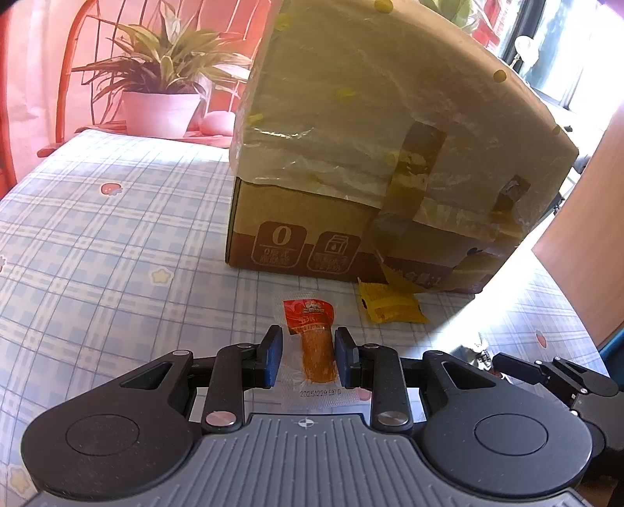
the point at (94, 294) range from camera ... 17.3 centimeters
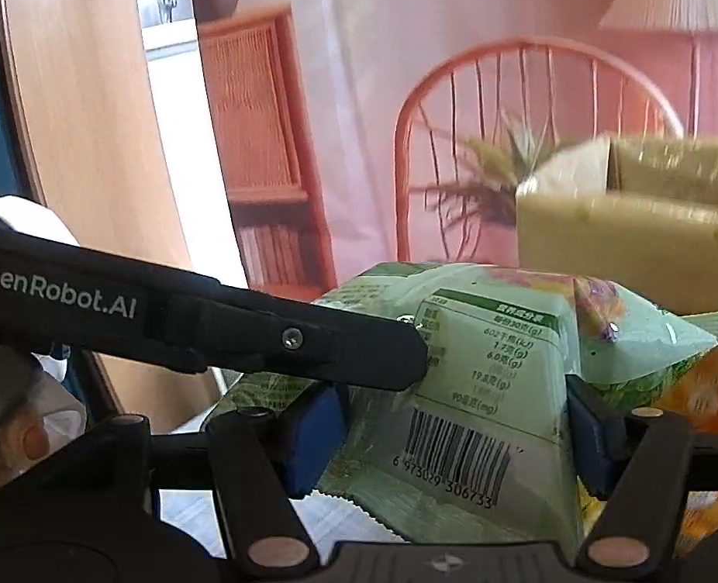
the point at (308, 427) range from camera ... 10.4 centimeters
